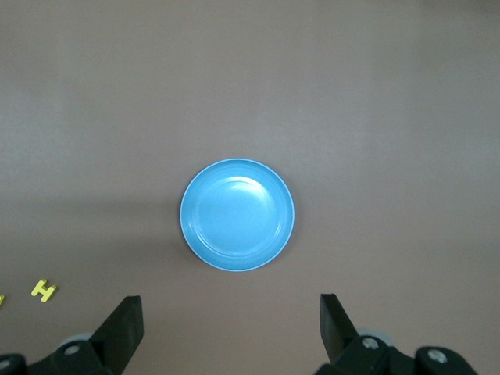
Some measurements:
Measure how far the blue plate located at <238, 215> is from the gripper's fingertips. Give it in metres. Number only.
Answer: 0.378
